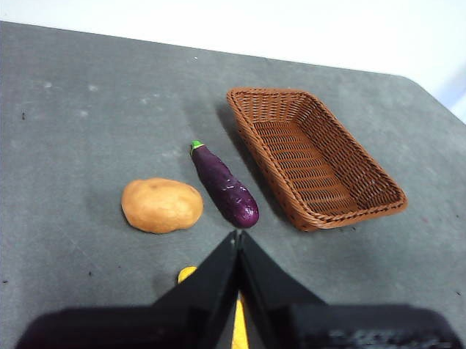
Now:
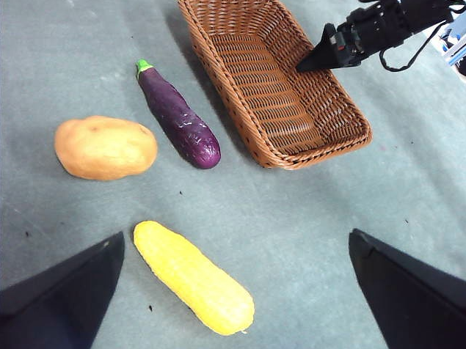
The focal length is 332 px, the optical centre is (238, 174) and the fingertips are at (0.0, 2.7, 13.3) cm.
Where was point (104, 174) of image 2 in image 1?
[158, 226]
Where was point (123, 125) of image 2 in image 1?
[177, 185]
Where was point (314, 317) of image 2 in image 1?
out of view
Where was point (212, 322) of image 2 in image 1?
out of view
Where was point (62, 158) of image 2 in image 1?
[126, 209]
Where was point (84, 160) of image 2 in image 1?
[143, 211]
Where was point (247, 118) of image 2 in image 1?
[283, 183]
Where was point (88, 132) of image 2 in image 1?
[149, 189]
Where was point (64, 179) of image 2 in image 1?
[125, 231]
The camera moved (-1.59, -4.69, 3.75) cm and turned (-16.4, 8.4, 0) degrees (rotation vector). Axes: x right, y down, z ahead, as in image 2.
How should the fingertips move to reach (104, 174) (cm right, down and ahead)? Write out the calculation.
Match in image 1: (158, 226)
Lens distortion: small
Corrected for the turn = (158, 226) rotated by (16.4, -8.4, 0) degrees = (104, 130)
Parallax in y = 130 - 174 = -44 px
Pixels from centre = 130 - 174 = -44 px
Depth = (focal length × move down - pixels from centre × move ahead) / parallax = (332 × (-4.69) - (-44) × 3.75) / (-44) = (-1557.08 - (-165)) / (-44) = -1392.08 / (-44) = 31.6 cm
Right of the camera = (x - centre x) × depth / focal length = (104 - 238) × 31.6 / 332 = -12.8 cm
Down from the camera = (y - centre y) × depth / focal length = (174 - 174) × 31.6 / 332 = 0.0 cm
Offset = (right, down, depth) - fingertips = (-12.8, 0.0, 31.6) - (0.0, 2.7, 13.3) = (-12.8, -2.7, 18.3) cm
Would the fingertips close on that exact spot? no
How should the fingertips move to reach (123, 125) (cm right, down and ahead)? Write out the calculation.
Match in image 1: (177, 185)
Lens distortion: small
Corrected for the turn = (177, 185) rotated by (16.4, -8.4, 0) degrees = (122, 86)
Parallax in y = 86 - 125 = -39 px
Pixels from centre = 86 - 174 = -88 px
Depth = (focal length × move down - pixels from centre × move ahead) / parallax = (332 × (-4.69) - (-88) × 3.75) / (-39) = (-1557.08 - (-330)) / (-39) = -1227.08 / (-39) = 31.5 cm
Right of the camera = (x - centre x) × depth / focal length = (123 - 238) × 31.5 / 332 = -10.9 cm
Down from the camera = (y - centre y) × depth / focal length = (125 - 174) × 31.5 / 332 = -4.6 cm
Offset = (right, down, depth) - fingertips = (-10.9, -4.6, 31.5) - (0.0, 2.7, 13.3) = (-10.9, -7.3, 18.2) cm
Would the fingertips close on that exact spot? no
